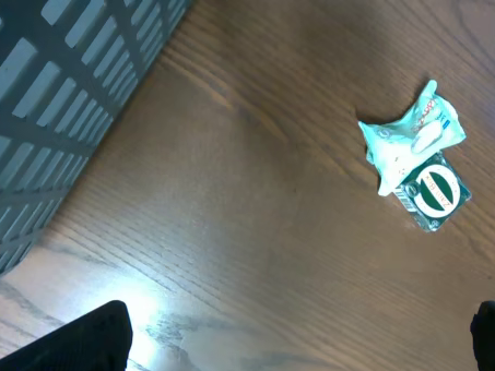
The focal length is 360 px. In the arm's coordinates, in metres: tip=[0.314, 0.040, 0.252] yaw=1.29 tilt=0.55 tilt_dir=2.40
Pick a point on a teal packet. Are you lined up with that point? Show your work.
Teal packet: at (433, 192)
Where the gripper would land: (226, 239)
Gap right in the picture ≈ 0.211 m
Gap up in the picture ≈ 0.051 m
Picture right, in the arm's axes = (cos(yaw), sin(yaw)) = (cos(1.29), sin(1.29)) = (0.277, 0.961)
Picture up, in the arm's axes = (-sin(yaw), cos(yaw)) = (-0.961, 0.277)
Move = gap right × picture right + gap up × picture up = 0.211 × (0.277, 0.961) + 0.051 × (-0.961, 0.277) = (0.009, 0.217) m
Goal = tip + move = (0.314, 0.040) + (0.009, 0.217) = (0.323, 0.257) m
Distance to move = √(0.009² + 0.217²) = 0.217 m
Lined up (within 0.02 m)? 0.217 ≥ 0.02, so no
